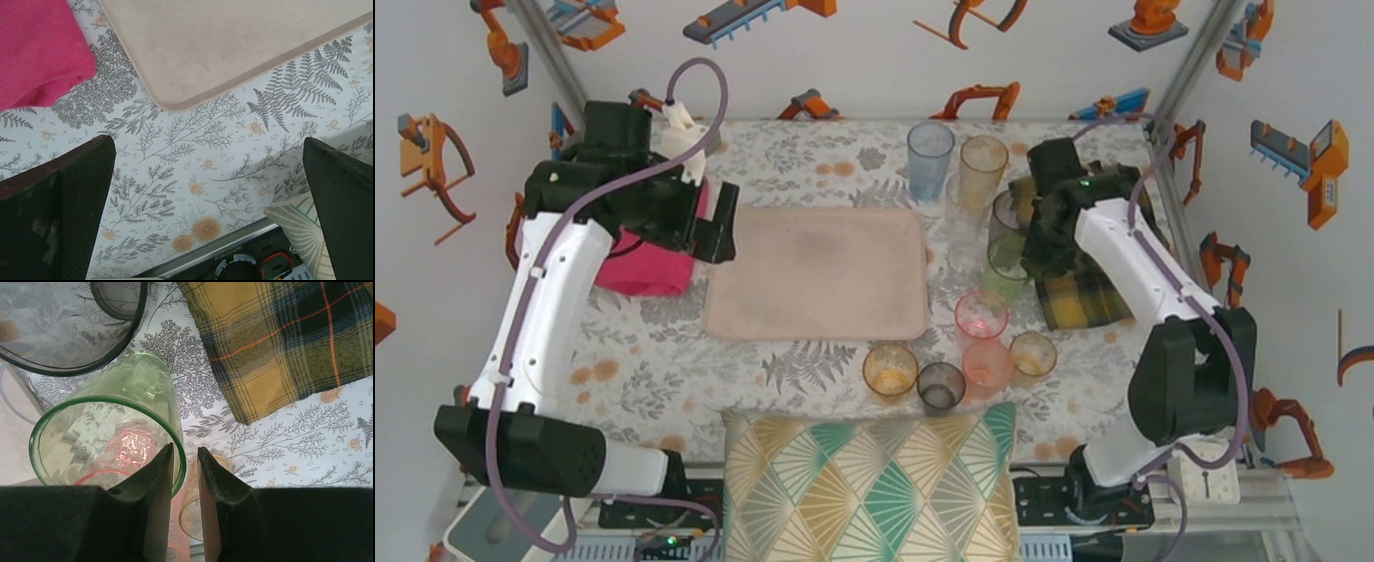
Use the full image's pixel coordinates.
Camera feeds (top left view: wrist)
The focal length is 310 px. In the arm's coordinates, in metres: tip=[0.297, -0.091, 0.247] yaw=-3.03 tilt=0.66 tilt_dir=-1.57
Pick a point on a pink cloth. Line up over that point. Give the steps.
Pink cloth: at (12, 9)
Going straight down, the gripper lands at: (193, 78)
Error right in the picture ≈ -0.187 m
Error up in the picture ≈ 0.078 m
Picture right, in the arm's axes = (cos(yaw), sin(yaw)) = (cos(-3.03), sin(-3.03)) = (-0.994, -0.111)
Picture up, in the arm's axes = (-sin(yaw), cos(yaw)) = (0.111, -0.994)
Move = error right × picture right + error up × picture up = -0.187 × (-0.994, -0.111) + 0.078 × (0.111, -0.994) = (0.195, -0.057) m
Target = tip + move = (0.297, -0.091) + (0.195, -0.057) = (0.492, -0.148) m
Distance to move = √(0.195² + (-0.057)²) = 0.203 m
Lined up before the move (within 0.02 m)? 0.203 ≥ 0.02, so no
